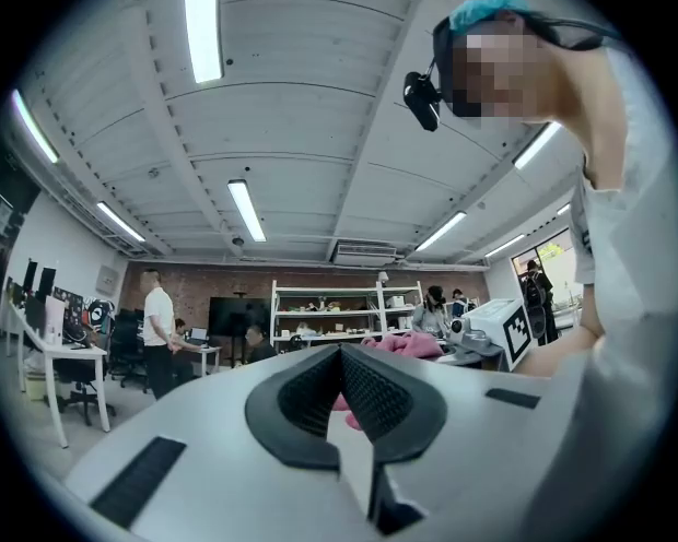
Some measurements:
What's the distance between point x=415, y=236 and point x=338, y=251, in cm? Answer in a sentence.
Point x=415, y=236 and point x=338, y=251 sit about 178.4 cm from each other.
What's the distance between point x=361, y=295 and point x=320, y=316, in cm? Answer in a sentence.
Point x=361, y=295 and point x=320, y=316 sit about 104.9 cm from each other.
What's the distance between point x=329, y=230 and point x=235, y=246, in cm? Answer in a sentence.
Point x=329, y=230 and point x=235, y=246 sit about 212.2 cm from each other.
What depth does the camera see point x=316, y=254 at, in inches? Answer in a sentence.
From the viewpoint of this photo, point x=316, y=254 is 162.1 in away.
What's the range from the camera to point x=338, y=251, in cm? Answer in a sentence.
In camera coordinates, point x=338, y=251 has a depth of 343.4 cm.
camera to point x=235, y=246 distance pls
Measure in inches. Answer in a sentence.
Looking through the camera, point x=235, y=246 is about 129.2 in away.
